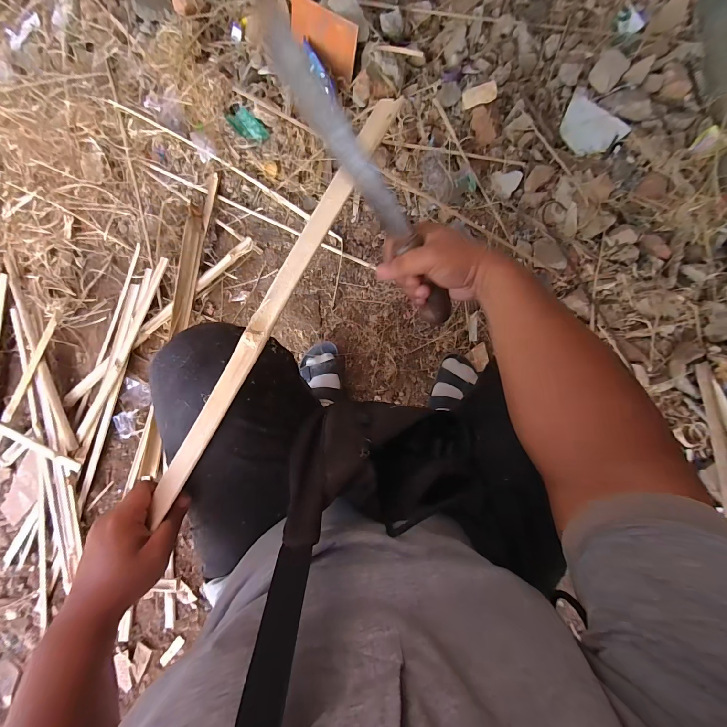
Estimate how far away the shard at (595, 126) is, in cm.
81.1
